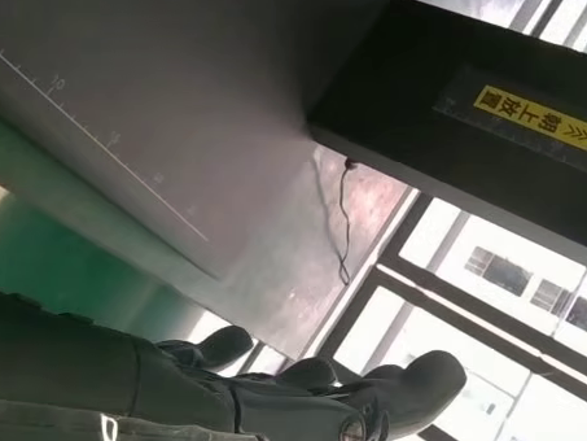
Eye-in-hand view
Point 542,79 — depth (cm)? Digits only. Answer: 40.5
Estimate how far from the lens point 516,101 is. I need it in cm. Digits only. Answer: 40.5
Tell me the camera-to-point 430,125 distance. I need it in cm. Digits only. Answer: 42.0
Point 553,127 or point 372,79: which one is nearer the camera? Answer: point 553,127
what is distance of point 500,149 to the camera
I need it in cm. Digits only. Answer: 39.6
